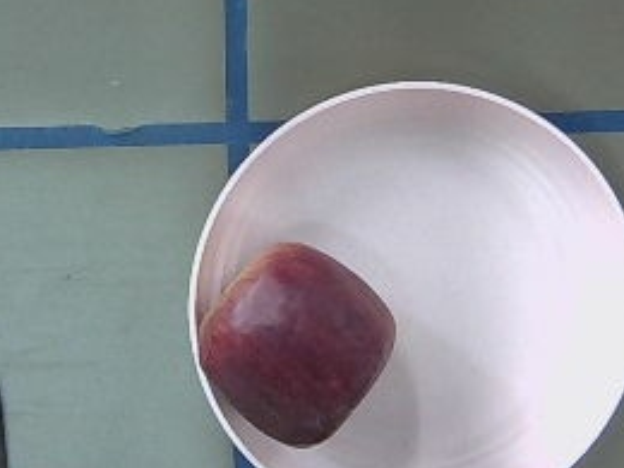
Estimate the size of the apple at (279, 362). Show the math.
Physical span ≈ 7.1 cm
Opposite edges: (240, 411), (351, 272)
Span in the image = √((351 - 240)² + (411 - 272)²) = 178 px
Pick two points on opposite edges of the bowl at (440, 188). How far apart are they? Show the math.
Physical span ≈ 19.7 cm
Opposite edges: (257, 148), (573, 463)
Span in the image = √((573 - 257)² + (463 - 148)²) = 446 px
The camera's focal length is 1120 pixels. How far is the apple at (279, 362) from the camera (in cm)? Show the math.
Depth = focal length × physical span / span in the image = 1120 × 7.1 / 178 = 44.7 cm
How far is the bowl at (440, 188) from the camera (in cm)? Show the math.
Depth = focal length × physical span / span in the image = 1120 × 19.7 / 446 = 49.5 cm
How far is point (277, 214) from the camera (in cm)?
50.1
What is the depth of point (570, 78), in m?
0.507
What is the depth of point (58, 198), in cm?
50.8
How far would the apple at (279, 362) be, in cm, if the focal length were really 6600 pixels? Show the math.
Depth = focal length × physical span / span in the image = 6600 × 7.1 / 178 = 263.3 cm
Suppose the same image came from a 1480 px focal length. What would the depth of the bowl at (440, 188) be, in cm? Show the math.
Depth = focal length × physical span / span in the image = 1480 × 19.7 / 446 = 65.4 cm
